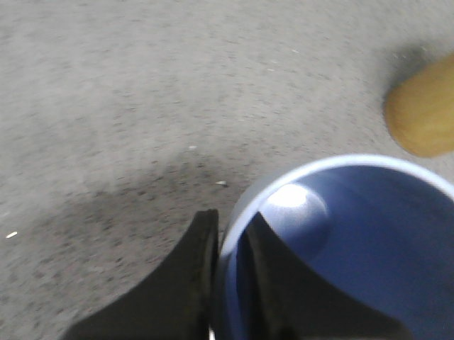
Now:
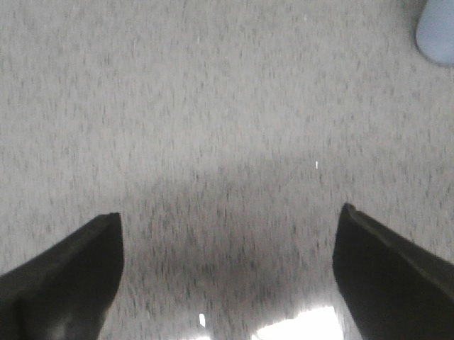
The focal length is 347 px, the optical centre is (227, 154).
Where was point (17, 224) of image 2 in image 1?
out of view
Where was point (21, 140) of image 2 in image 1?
out of view
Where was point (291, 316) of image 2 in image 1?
out of view
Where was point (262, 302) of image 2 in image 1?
out of view
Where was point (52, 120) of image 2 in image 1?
out of view
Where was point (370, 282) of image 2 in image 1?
on the gripper
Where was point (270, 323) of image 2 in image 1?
out of view
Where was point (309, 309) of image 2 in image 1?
out of view
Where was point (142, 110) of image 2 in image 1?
out of view
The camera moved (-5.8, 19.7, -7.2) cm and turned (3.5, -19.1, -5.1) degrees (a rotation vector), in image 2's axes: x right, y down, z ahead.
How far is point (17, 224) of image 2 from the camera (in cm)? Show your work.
Same point in image 1: out of view, so can't triangulate
Estimated depth ≈ 26.1 cm
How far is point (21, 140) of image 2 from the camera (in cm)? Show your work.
Same point in image 1: out of view, so can't triangulate
Estimated depth ≈ 28.3 cm
